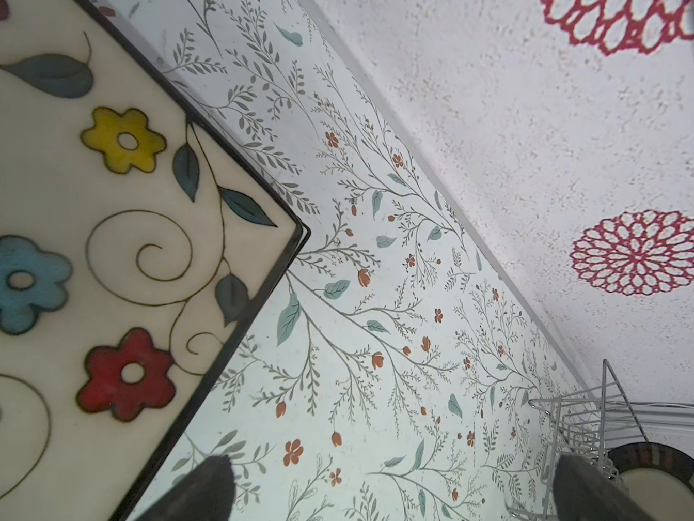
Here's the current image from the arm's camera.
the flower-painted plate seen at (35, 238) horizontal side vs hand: Left
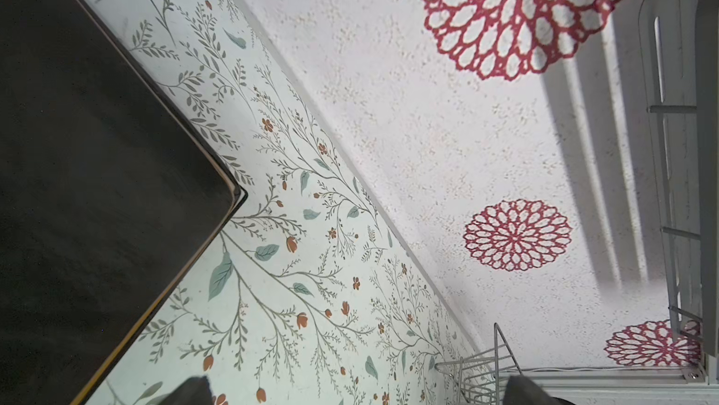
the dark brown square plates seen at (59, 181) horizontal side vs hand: Left
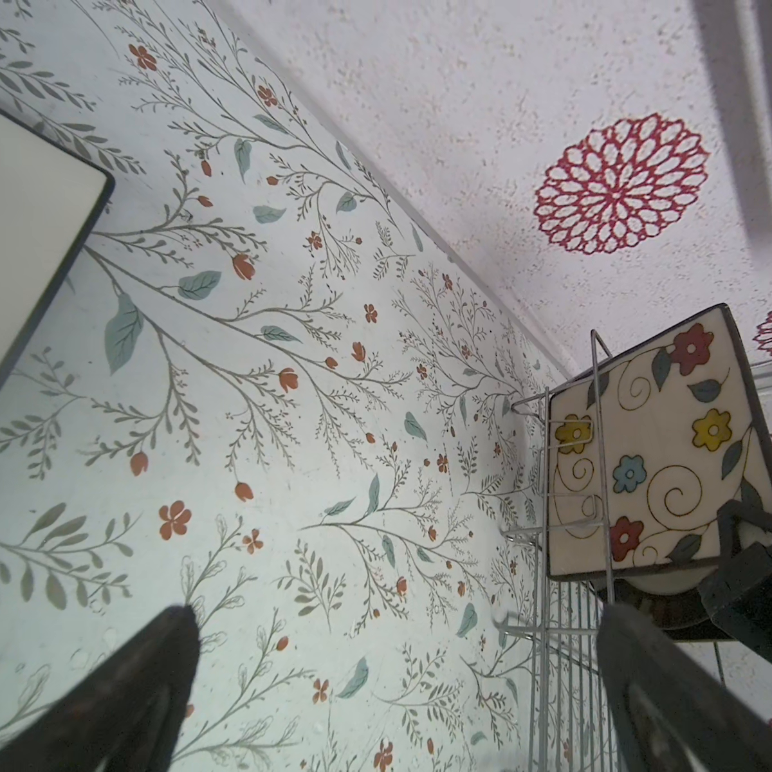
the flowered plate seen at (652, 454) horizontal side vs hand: Right
